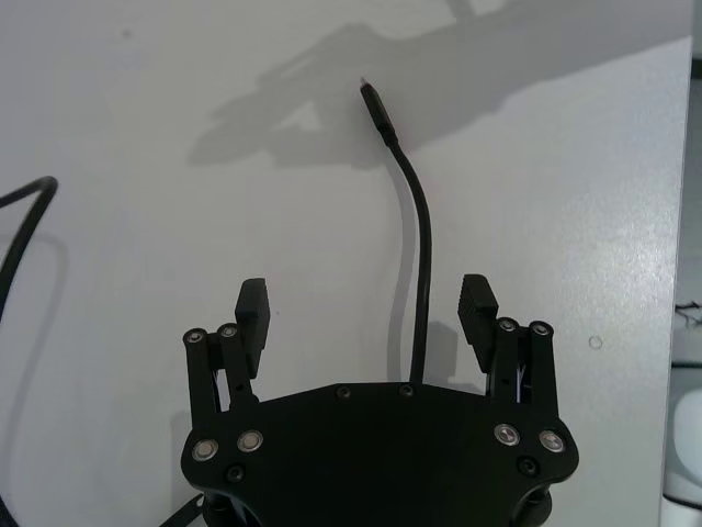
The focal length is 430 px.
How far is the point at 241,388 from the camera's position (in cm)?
13.6

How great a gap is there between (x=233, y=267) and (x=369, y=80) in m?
0.14

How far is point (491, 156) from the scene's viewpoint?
23.2 centimetres

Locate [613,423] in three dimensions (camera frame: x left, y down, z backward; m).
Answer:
(-0.108, 0.065, -0.176)

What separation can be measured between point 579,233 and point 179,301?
21.6cm

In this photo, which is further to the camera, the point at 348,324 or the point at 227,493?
the point at 348,324

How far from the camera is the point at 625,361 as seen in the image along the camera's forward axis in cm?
18.3

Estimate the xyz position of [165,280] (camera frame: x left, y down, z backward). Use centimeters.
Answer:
(11.0, 0.9, -25.5)

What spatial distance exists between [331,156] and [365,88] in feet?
0.15

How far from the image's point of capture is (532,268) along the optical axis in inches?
8.12

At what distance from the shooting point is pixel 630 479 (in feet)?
0.55

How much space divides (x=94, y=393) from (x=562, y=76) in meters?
0.32

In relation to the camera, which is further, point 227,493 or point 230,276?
point 230,276

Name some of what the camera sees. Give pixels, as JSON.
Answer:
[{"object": "data cable", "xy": [425, 265]}]

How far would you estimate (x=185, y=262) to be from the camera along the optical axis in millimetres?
256

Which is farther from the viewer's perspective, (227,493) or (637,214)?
(637,214)

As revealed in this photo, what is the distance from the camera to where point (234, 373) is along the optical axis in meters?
0.14

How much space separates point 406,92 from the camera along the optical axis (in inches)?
10.19
